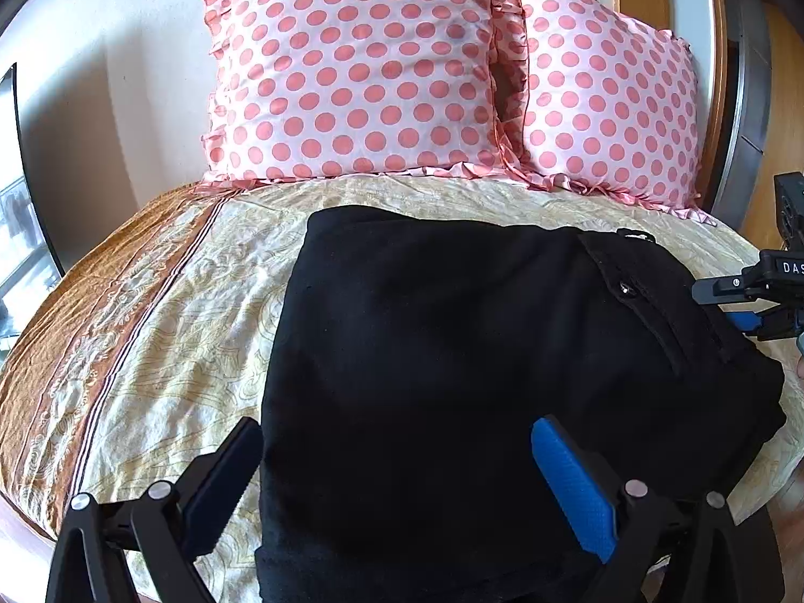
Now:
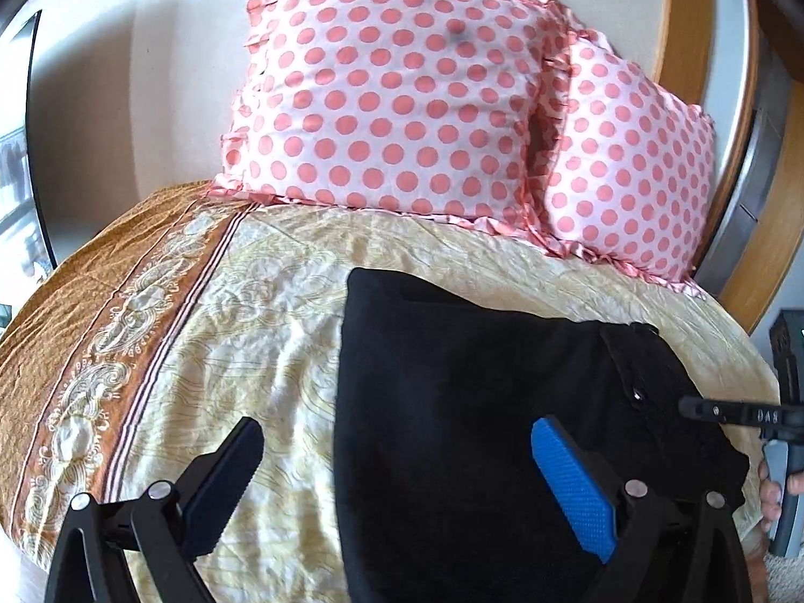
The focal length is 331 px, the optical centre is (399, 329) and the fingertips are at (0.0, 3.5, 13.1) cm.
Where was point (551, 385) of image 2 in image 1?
[513, 286]
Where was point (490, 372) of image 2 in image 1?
[436, 276]
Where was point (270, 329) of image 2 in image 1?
[239, 280]
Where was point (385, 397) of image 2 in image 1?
[324, 310]
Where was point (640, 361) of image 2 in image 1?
[632, 266]
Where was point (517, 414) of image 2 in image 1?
[474, 316]
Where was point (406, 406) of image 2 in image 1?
[343, 314]
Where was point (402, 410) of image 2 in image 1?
[339, 319]
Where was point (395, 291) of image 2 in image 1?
[346, 219]
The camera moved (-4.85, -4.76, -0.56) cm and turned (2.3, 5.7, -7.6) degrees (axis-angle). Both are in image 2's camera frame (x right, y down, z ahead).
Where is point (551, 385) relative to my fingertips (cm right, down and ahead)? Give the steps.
Same point in image 1: (513, 286)
Lens distortion: too large to triangulate
Depth: about 19.9 cm
Right of the camera: about 10.0 cm
Down from the camera: about 3.6 cm
Offset = (right, down, depth) - fingertips = (10.0, 3.6, 19.9) - (0.0, 3.5, 13.1) = (10.0, 0.1, 6.8) cm
Is that point where the fingertips would close? no
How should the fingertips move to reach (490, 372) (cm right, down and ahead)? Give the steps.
Same point in image 1: (436, 276)
Lens distortion: small
Without the rotation = (436, 276) rotated by (-2.3, -5.7, 7.6) degrees = (409, 293)
Disparity in x = 409 - 490 = -81 px
Pixels from centre = 409 - 399 = 10 px
Depth = (focal length * move right - pixels from centre * move ahead) / disparity = (331 * (-4.85) - 10 * (-0.56)) / (-81) = (-1605.35 - (-5.6)) / (-81) = -1599.75 / (-81) = 19.8 cm
Right of the camera: about 5.6 cm
Down from the camera: about 2.6 cm
Offset = (right, down, depth) - fingertips = (5.6, 2.6, 19.8) - (0.0, 3.5, 13.1) = (5.6, -0.9, 6.7) cm
Is that point where the fingertips would close? no
